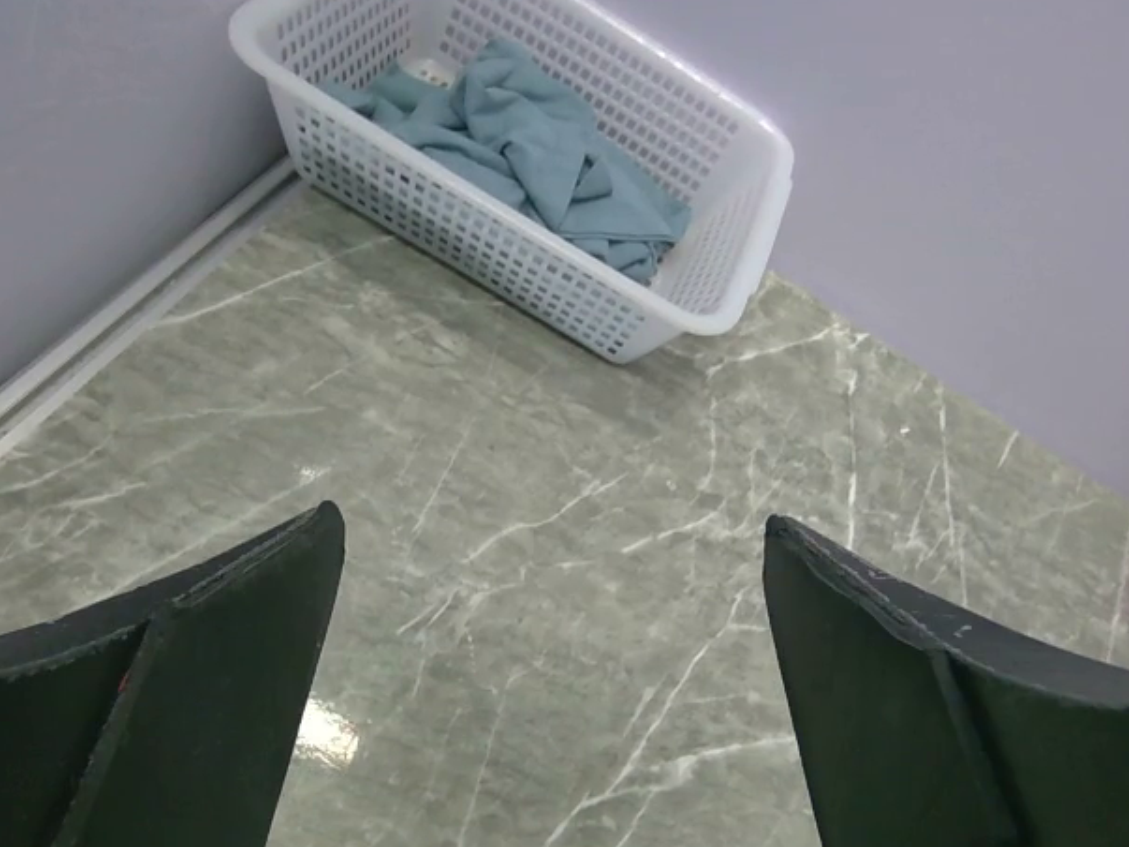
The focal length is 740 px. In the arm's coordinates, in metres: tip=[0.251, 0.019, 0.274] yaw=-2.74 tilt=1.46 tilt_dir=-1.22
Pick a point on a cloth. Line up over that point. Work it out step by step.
Cloth: pixel (510, 128)
Where the gripper would land: (353, 744)
Offset right in the picture ≈ 0.027 m
Offset up in the picture ≈ 0.396 m
Picture right, in the arm's axes = (cos(yaw), sin(yaw)) = (cos(-2.74), sin(-2.74)) = (-0.920, -0.391)
Picture up, in the arm's axes = (-sin(yaw), cos(yaw)) = (0.391, -0.920)
Move = offset right × picture right + offset up × picture up = 0.027 × (-0.920, -0.391) + 0.396 × (0.391, -0.920) = (0.130, -0.375) m
Goal = tip + move = (0.251, 0.019) + (0.130, -0.375) = (0.381, -0.356) m
Distance to move = √(0.130² + (-0.375)²) = 0.397 m
Lined up before the move (within 0.02 m)? 0.397 ≥ 0.02, so no
